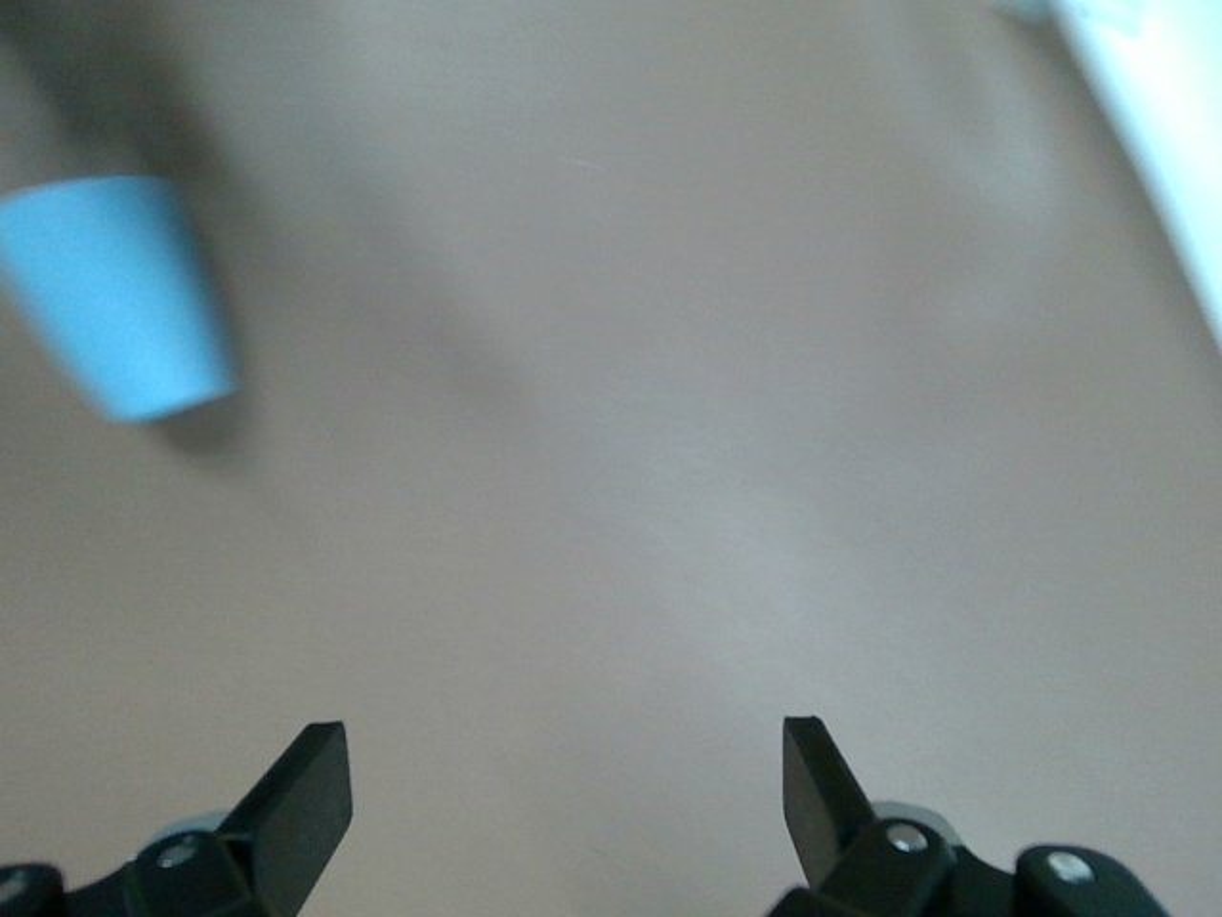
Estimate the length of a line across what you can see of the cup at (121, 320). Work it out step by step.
True size ~ 11.2 cm
Endpoints: (74, 181), (154, 418)
Apparent size = sqrt((154 - 74)**2 + (418 - 181)**2) = 250 px
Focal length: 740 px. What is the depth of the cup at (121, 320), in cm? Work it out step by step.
Depth = focal length * true size / apparent size = 740 * 11.2 / 250 = 33.2 cm
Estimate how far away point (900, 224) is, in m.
0.434
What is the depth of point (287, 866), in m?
0.121
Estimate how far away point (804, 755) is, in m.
0.131
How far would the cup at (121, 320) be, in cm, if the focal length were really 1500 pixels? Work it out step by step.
Depth = focal length * true size / apparent size = 1500 * 11.2 / 250 = 67.2 cm
